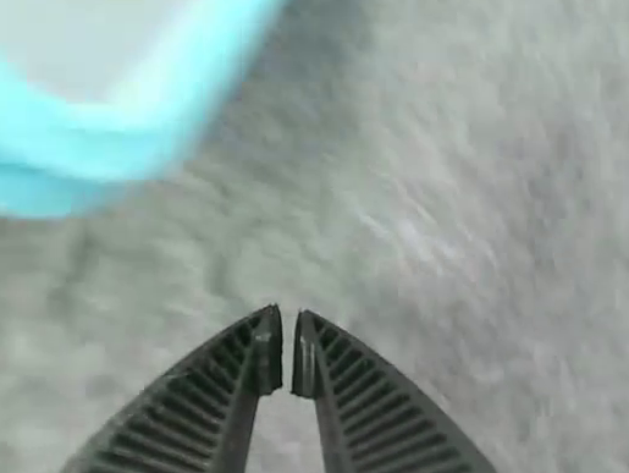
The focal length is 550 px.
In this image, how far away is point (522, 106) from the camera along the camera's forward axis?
0.224m

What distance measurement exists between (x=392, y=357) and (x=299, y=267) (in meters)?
0.049

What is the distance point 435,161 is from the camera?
0.215m

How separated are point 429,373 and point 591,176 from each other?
0.352ft

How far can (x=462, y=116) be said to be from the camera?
21.9 centimetres

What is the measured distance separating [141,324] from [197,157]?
2.42 inches

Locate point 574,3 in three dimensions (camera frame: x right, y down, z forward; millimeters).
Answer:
(110, -99, 231)

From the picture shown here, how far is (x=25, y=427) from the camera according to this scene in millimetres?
182

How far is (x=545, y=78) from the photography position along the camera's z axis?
0.226 m

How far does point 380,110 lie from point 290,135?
3.7cm

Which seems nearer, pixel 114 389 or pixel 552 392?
pixel 114 389

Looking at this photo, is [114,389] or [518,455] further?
[518,455]

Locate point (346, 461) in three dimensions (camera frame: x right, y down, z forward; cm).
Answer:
(0.5, 3.6, 8.8)

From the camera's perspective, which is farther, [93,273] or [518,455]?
[518,455]

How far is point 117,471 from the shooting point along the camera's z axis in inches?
3.19

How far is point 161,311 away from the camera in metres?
0.192

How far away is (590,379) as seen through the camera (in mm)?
221

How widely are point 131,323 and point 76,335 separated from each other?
0.058 feet

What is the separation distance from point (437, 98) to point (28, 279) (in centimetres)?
16.2

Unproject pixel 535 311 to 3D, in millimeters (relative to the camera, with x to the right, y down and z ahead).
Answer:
(89, 30, 219)

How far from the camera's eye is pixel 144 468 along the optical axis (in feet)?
0.269
